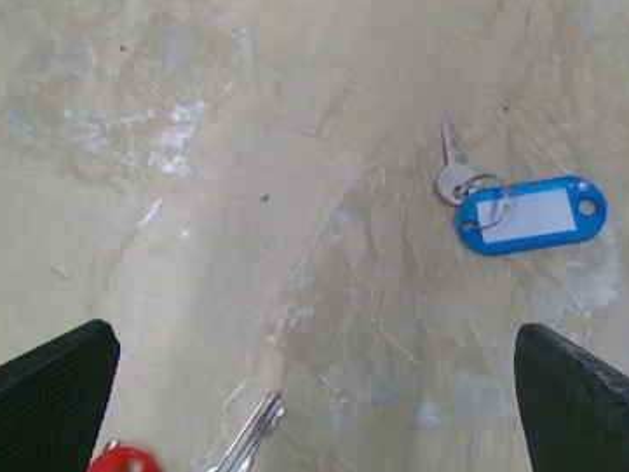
Do you think the blue tag is narrow enough for the gripper fingers if they open to 2 in? Return a boolean.
=> true
Give the horizontal direction the blue tag has to move in to be centred in the image.
=> left
